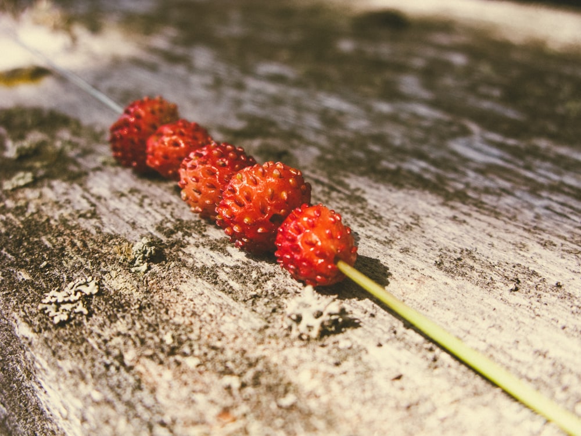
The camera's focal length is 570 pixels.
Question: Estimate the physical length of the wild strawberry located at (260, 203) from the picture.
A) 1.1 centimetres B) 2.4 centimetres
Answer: A

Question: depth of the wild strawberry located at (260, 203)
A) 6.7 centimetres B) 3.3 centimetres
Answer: A

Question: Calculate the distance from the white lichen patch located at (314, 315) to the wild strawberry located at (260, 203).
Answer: 1.4 centimetres

